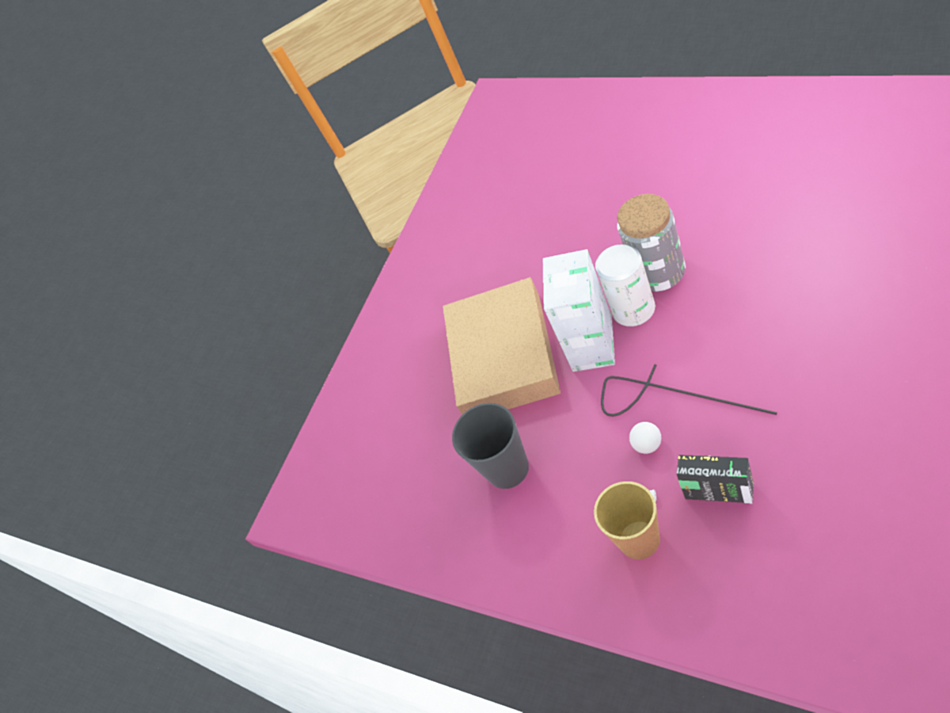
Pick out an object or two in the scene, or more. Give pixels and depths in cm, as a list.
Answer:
- can [625, 284]: 133.1 cm

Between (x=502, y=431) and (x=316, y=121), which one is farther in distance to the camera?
(x=316, y=121)

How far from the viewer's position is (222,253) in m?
3.213

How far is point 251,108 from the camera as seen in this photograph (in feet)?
11.978

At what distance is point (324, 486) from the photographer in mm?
1441

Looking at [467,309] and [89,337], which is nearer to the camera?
[467,309]

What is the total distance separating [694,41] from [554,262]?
6.572 ft

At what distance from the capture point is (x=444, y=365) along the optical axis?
58.87 inches

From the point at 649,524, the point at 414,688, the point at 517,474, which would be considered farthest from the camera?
the point at 517,474

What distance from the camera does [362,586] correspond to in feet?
7.577

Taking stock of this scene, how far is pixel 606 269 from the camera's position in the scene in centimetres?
133.5

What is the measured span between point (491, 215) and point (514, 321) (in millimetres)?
289

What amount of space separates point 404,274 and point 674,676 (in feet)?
3.359

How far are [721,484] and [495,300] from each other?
47.9 centimetres

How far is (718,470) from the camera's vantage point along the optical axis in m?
1.159

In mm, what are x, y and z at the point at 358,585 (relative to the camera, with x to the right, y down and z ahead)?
(-290, 568, 2316)

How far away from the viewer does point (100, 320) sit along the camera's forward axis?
3.234 meters

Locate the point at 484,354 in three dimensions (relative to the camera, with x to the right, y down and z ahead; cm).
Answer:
(1.4, -0.3, 142.0)
